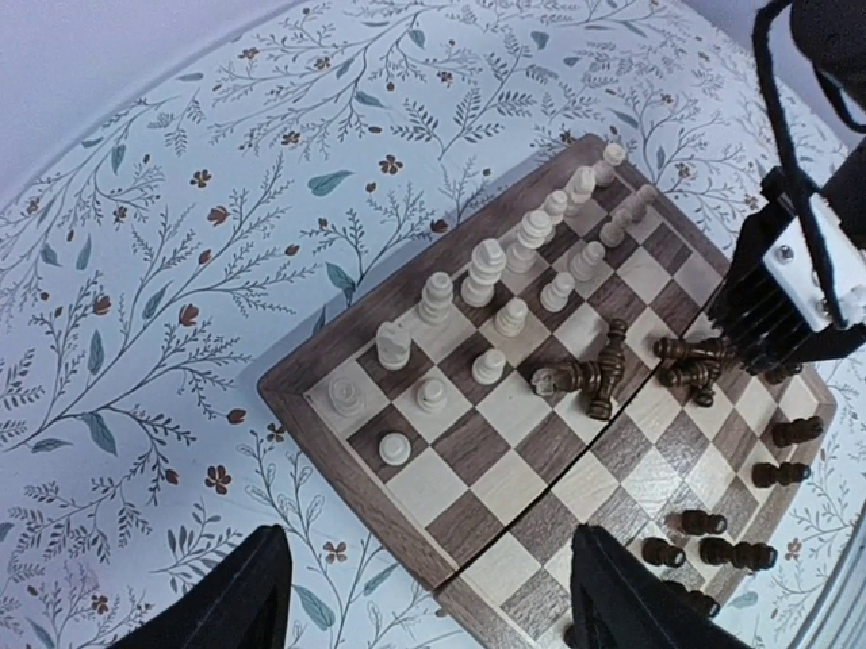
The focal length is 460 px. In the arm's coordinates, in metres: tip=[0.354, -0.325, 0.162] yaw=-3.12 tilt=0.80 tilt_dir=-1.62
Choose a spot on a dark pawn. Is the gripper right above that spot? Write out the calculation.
Dark pawn: at (786, 473)
Spot straight below the gripper: (411, 512)
Offset right in the picture ≈ 0.215 m
Offset up in the picture ≈ 0.001 m
Picture right, in the arm's axes = (cos(yaw), sin(yaw)) = (cos(-3.12), sin(-3.12)) = (-1.000, -0.022)
Picture up, in the arm's axes = (-sin(yaw), cos(yaw)) = (0.022, -1.000)
Move = offset right × picture right + offset up × picture up = 0.215 × (-1.000, -0.022) + 0.001 × (0.022, -1.000) = (-0.215, -0.006) m
New position = tip + move = (0.354, -0.325) + (-0.215, -0.006) = (0.139, -0.331) m
Distance to move = √((-0.215)² + (-0.006)²) = 0.215 m
Lined up (within 0.02 m)? 0.215 ≥ 0.02, so no
